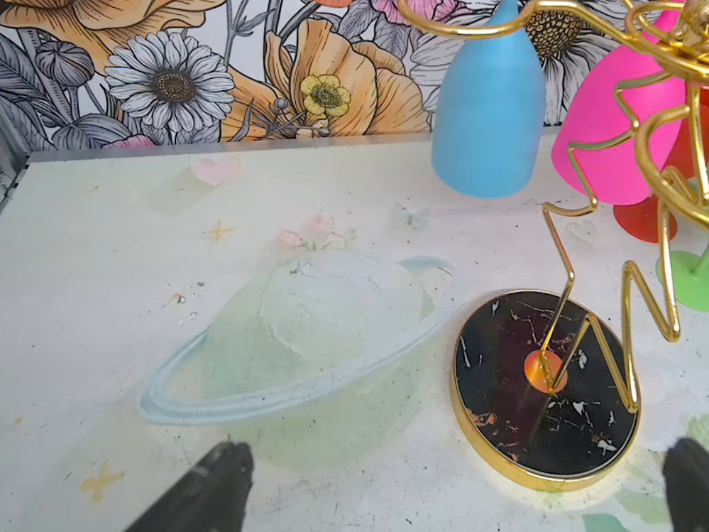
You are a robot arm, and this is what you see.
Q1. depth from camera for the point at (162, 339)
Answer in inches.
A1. About 17.7 inches.

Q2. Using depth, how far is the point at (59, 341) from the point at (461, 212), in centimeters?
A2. About 37.1 centimeters.

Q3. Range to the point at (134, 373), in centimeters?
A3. About 43.2 centimeters.

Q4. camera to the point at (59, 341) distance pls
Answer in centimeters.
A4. About 45.6 centimeters.

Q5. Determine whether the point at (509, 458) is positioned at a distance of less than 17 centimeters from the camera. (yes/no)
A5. No.

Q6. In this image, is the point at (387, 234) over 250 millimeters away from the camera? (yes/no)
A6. Yes.

